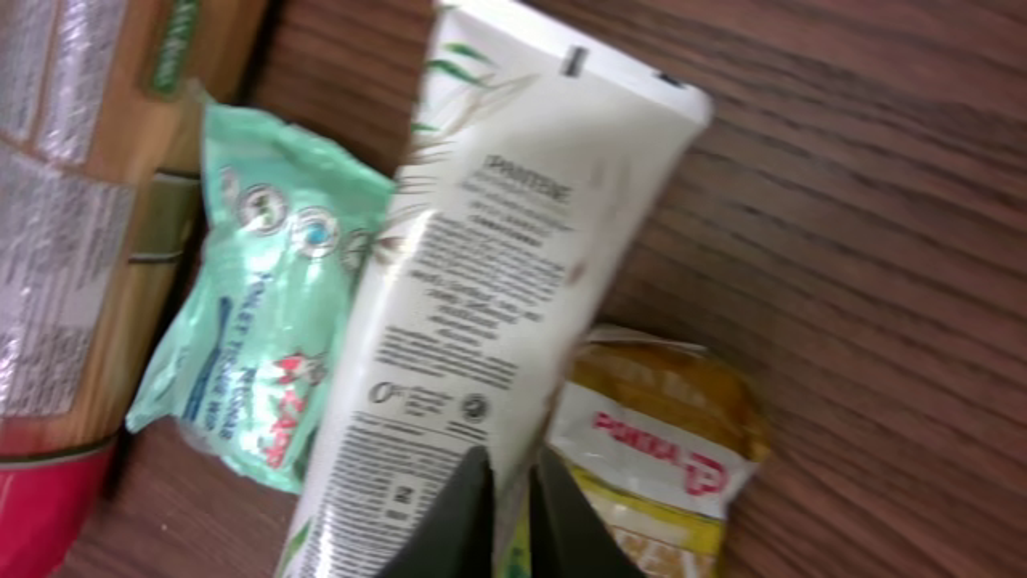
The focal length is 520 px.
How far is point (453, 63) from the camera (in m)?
0.13
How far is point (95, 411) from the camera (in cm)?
17.7
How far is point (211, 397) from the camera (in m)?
0.16
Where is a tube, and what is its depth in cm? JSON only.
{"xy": [554, 127], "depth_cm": 12.3}
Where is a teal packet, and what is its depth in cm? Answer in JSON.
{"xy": [294, 198], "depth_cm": 14.5}
